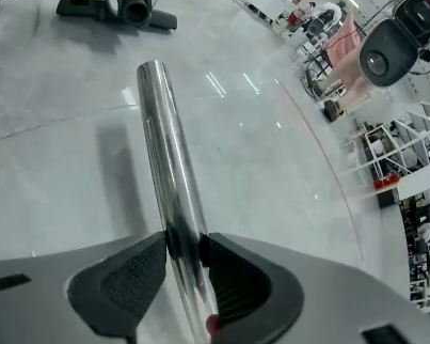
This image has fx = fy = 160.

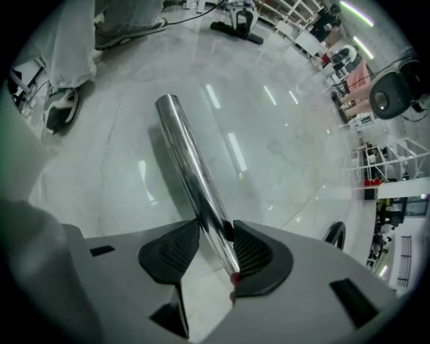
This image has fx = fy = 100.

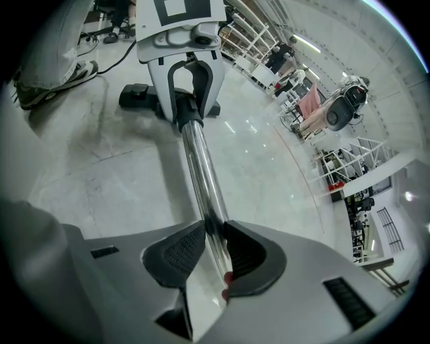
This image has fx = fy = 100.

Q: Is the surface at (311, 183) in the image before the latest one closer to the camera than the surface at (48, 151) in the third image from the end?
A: No
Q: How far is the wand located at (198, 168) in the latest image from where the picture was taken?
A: 12.7 centimeters
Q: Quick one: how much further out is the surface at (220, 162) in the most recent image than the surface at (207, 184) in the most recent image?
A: 10.5 centimeters
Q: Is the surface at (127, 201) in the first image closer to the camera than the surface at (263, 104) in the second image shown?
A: Yes
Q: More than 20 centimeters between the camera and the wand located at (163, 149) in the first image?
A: No
